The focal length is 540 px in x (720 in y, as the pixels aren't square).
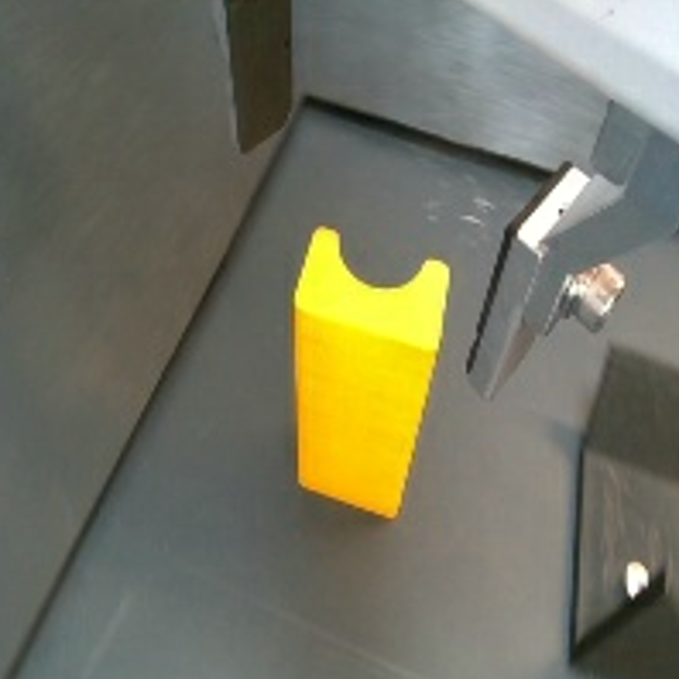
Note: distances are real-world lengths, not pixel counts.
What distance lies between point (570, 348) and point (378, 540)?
13.9 cm

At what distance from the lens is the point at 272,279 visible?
311mm

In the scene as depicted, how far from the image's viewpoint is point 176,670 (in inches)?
8.45

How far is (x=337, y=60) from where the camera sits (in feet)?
1.218

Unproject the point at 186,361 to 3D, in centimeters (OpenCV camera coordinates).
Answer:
(-8.1, 0.9, 28.2)

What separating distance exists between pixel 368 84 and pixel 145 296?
0.194 m

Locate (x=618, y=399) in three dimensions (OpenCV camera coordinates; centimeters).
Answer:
(13.2, 2.1, 25.5)

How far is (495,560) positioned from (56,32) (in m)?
0.273

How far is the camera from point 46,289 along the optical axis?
0.230 meters

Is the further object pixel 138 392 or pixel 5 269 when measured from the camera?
pixel 138 392

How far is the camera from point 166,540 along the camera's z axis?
0.783ft

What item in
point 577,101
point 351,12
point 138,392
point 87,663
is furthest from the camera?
point 351,12

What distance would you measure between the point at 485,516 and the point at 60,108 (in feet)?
0.798

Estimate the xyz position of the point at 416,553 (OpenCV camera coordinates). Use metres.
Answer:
(0.035, 0.072, 0.242)

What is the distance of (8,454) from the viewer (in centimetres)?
21.1

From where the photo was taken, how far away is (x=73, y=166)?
245 millimetres

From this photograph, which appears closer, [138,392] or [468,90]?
[138,392]

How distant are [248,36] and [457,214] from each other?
0.759 feet

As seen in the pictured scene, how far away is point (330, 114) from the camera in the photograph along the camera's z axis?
382mm

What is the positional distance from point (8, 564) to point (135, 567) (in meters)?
0.049

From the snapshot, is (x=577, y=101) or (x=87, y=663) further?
(x=577, y=101)

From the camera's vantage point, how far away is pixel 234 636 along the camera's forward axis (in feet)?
0.729

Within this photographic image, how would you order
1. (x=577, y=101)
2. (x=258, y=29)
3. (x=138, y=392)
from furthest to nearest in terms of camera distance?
(x=577, y=101) → (x=138, y=392) → (x=258, y=29)
